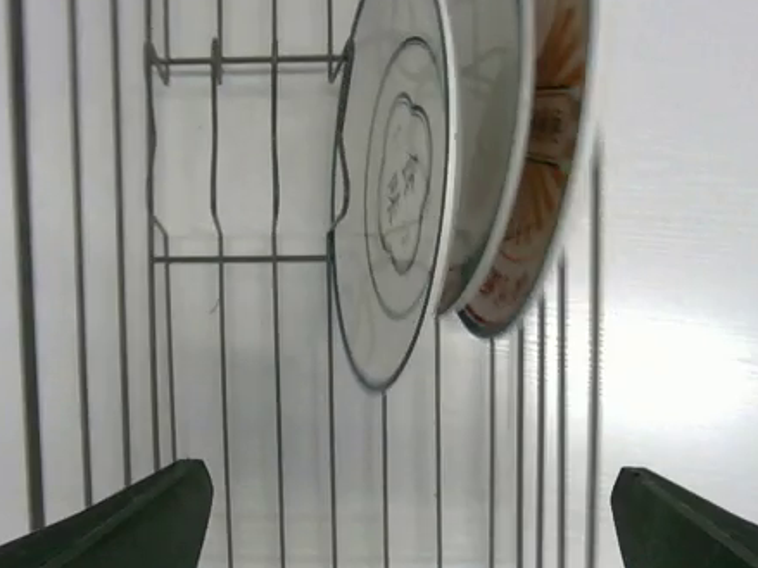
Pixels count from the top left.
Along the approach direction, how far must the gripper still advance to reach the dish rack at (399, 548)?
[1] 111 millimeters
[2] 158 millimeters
[1]
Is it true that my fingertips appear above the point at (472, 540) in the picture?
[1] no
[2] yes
[2]
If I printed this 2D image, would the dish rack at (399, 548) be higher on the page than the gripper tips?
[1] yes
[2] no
[2]
